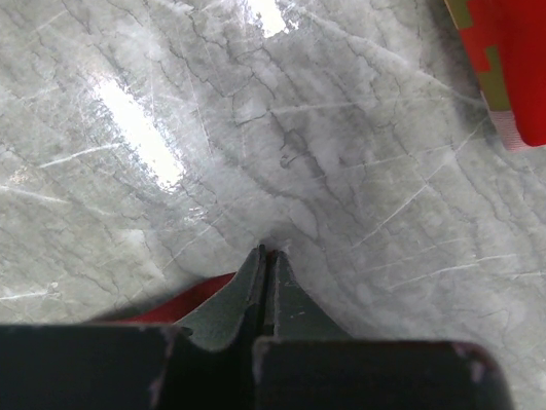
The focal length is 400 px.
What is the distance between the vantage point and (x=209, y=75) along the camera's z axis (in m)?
0.133

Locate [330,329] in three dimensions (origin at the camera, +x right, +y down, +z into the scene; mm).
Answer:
(12, 25, 79)

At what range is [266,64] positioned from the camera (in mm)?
131

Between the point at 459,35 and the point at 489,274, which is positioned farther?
the point at 489,274

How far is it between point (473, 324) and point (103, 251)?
5.88 inches

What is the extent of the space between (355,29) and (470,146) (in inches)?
2.22

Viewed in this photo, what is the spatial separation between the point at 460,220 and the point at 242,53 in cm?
9.7

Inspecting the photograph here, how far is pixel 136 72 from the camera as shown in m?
0.134

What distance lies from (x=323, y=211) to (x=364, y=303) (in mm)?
43

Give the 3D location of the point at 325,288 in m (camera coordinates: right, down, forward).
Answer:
(0.021, 0.033, 0.156)

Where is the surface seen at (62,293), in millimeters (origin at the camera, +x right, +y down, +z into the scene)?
(-83, 35, 161)

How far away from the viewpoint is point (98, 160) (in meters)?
0.143

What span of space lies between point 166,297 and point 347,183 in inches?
3.28

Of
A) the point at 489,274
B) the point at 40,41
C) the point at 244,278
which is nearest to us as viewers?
the point at 244,278

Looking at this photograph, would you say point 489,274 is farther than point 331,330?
Yes

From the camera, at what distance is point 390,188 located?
0.469 feet

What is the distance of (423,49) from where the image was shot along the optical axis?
0.128m

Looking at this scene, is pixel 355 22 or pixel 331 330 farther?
pixel 355 22

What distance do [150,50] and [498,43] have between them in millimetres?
101

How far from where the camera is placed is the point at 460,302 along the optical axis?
0.156 metres

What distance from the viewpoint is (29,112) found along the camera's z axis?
13.9 centimetres

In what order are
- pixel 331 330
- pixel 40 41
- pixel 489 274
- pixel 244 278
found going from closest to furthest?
1. pixel 331 330
2. pixel 244 278
3. pixel 40 41
4. pixel 489 274

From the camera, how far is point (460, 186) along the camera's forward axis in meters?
0.142
